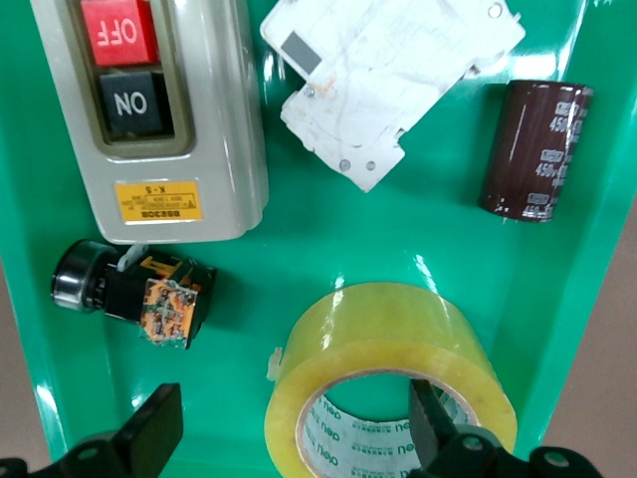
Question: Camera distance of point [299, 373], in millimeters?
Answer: Looks like 160 mm.

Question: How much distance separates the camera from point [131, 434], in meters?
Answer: Maybe 0.115 m.

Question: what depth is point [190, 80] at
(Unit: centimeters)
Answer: That's 12.1 cm.

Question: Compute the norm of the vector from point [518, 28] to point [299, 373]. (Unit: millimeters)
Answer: Somewhere around 147 mm.

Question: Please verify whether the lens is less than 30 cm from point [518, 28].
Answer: Yep.

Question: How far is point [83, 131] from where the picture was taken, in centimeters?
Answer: Depth: 12.8 cm.

